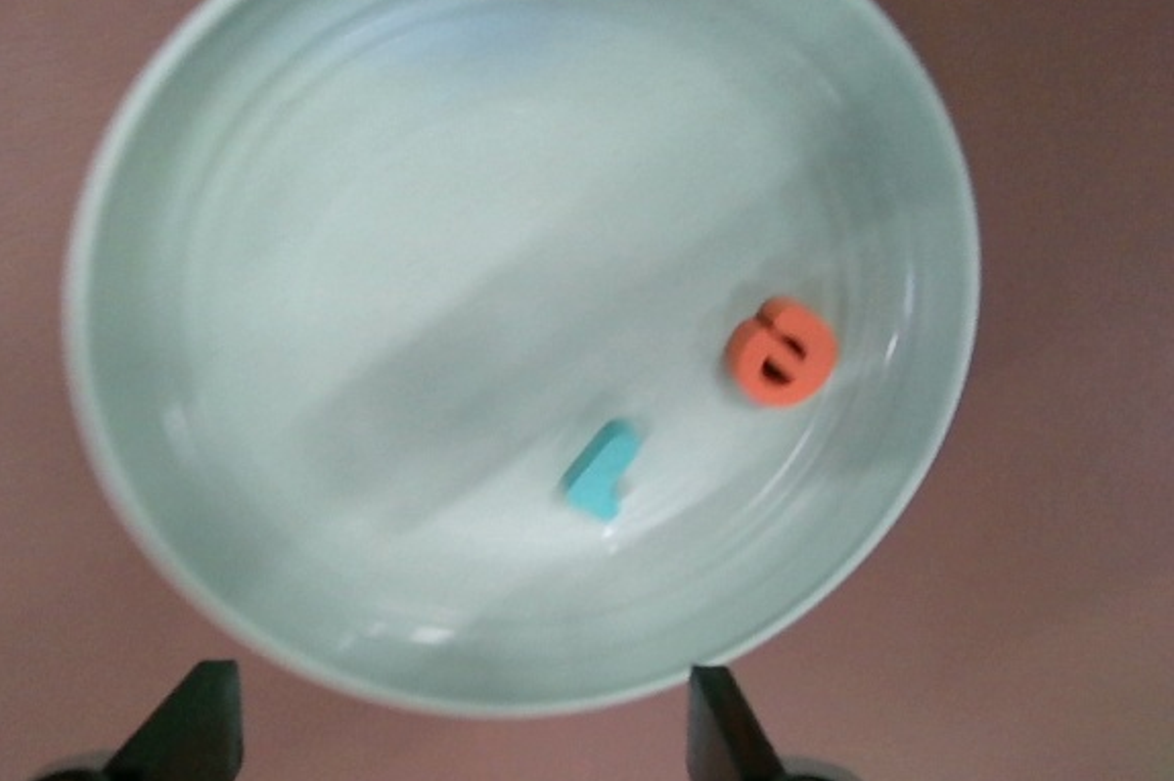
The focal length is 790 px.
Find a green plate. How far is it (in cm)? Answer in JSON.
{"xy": [236, 191], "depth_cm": 17.1}
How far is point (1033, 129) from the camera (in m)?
0.185
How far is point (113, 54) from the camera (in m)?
0.162
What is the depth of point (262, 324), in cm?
18.7
